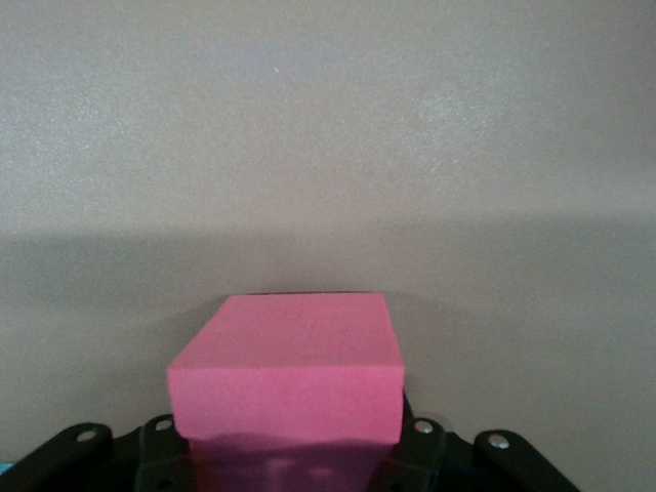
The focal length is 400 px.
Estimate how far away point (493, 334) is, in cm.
16.8
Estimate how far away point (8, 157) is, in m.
0.15
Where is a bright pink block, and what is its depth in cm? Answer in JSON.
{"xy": [297, 371], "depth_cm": 9.7}
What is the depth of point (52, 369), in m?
0.17
